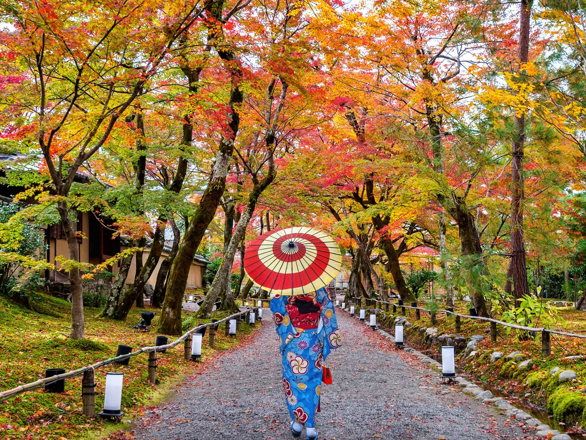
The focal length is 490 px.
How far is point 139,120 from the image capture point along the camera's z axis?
14.9 metres

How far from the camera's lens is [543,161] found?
13427 mm

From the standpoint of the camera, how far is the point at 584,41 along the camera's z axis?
9.41 m

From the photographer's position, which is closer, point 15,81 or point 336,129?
point 15,81

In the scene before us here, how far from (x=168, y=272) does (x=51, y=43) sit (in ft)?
55.8

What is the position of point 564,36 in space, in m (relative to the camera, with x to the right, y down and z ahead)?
(5.27, -3.56, 9.42)

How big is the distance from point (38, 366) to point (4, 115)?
4.03 m

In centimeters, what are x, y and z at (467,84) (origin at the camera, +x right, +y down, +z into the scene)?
(410, -318, 1144)

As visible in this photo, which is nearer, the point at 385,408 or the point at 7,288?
the point at 385,408

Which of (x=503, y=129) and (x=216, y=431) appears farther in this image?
(x=503, y=129)

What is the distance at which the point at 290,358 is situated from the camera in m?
5.60

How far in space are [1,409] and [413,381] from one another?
652 centimetres

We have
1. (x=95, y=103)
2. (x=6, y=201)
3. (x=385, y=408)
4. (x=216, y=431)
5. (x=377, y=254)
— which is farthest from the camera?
(x=377, y=254)

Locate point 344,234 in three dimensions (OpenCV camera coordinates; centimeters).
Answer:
(287, 82, 2716)

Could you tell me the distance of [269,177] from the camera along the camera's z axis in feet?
48.8

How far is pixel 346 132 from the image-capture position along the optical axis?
58.8ft

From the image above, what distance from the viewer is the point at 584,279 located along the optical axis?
24.8m

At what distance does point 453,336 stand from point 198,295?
2294 cm

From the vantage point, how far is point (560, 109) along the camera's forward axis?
962cm

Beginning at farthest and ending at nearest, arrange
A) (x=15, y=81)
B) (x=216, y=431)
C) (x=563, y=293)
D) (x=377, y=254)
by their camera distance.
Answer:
(x=377, y=254) → (x=563, y=293) → (x=15, y=81) → (x=216, y=431)

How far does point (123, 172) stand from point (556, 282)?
2542 centimetres

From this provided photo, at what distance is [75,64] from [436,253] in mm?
26049

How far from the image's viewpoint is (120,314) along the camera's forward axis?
15645 mm
